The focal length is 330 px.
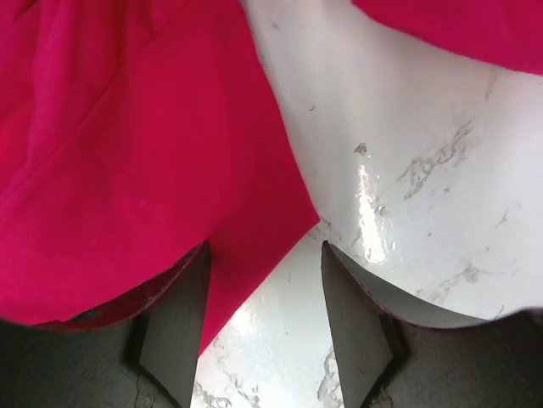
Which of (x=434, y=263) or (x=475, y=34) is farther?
(x=434, y=263)

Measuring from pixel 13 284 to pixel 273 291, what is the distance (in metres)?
0.125

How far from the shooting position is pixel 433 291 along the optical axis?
6.09 inches

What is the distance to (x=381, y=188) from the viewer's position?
14.7 centimetres

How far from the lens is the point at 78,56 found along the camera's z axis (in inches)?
5.47

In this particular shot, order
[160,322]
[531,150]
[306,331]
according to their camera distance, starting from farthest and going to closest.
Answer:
[306,331], [531,150], [160,322]

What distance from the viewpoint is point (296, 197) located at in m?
0.150

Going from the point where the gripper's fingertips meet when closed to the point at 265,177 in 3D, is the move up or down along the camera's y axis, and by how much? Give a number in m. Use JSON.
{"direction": "up", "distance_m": 0.033}

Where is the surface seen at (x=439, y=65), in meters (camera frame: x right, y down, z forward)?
(0.069, -0.057, 0.135)

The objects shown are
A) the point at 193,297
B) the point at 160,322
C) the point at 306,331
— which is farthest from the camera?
the point at 306,331

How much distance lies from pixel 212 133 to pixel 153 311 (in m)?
0.090

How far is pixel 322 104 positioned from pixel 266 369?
0.441 feet

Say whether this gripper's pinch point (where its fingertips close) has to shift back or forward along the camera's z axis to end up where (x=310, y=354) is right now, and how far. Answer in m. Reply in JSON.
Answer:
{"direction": "forward", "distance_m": 0.019}

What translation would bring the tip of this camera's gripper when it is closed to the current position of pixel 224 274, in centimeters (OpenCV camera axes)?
(-2.0, 1.2, 1.0)

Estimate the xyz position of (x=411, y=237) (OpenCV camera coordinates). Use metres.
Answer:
(0.065, 0.015, 0.150)

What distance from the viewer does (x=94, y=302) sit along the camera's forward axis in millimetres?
161

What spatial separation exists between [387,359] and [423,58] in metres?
0.120

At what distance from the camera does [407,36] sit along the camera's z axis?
134 mm

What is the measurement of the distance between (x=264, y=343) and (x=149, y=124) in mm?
120

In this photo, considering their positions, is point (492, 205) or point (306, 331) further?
point (306, 331)

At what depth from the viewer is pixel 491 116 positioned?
0.448ft

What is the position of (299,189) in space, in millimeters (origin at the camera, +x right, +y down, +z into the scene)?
(13, -7, 150)

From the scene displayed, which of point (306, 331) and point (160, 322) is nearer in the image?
point (160, 322)

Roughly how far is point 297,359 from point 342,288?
0.081 m

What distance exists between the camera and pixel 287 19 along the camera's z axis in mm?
136

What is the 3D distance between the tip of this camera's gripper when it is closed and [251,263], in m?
0.013

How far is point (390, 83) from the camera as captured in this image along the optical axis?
0.138 m
